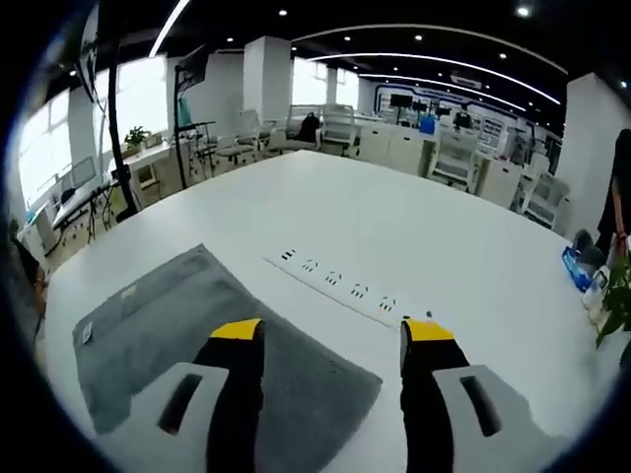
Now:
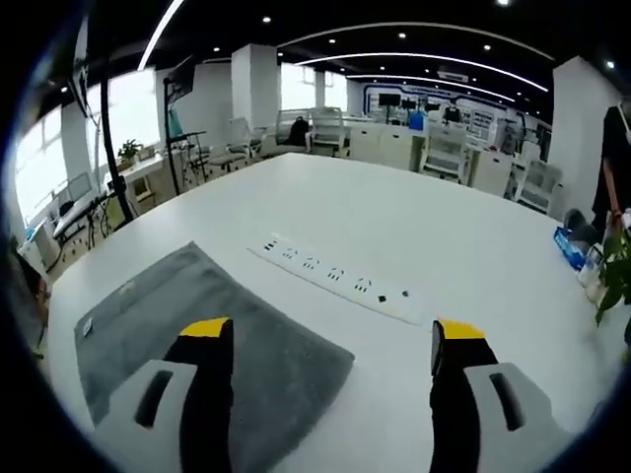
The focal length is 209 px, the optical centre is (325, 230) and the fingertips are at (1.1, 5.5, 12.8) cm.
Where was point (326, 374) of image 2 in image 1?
[353, 398]
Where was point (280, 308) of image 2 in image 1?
[302, 328]
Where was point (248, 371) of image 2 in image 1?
[271, 394]
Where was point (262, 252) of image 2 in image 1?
[280, 262]
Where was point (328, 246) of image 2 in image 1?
[340, 255]
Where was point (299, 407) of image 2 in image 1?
[324, 430]
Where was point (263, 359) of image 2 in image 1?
[286, 381]
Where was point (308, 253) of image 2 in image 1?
[329, 266]
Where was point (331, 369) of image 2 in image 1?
[358, 392]
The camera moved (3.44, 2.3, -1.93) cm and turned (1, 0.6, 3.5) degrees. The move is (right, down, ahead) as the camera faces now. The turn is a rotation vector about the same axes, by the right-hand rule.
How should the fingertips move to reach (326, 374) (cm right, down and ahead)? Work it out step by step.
Match in image 1: (353, 398)
Lens distortion: too large to triangulate
Depth ~ 17.1 cm
Right of the camera ~ 0.1 cm
Down from the camera ~ 14.4 cm
From the fingertips = (right, down, depth) - fingertips = (0.1, 14.4, 17.1) - (1.1, 5.5, 12.8) = (-1.0, 8.9, 4.3) cm
Would closing now pinch that exact spot? no
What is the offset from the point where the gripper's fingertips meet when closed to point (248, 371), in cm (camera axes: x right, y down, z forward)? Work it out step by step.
Match in image 1: (271, 394)
Lens distortion: too large to triangulate
Depth ~ 16.9 cm
Right of the camera ~ -8.0 cm
Down from the camera ~ 14.6 cm
From the fingertips = (right, down, depth) - fingertips = (-8.0, 14.6, 16.9) - (1.1, 5.5, 12.8) = (-9.1, 9.1, 4.1) cm
Would closing now pinch that exact spot? no
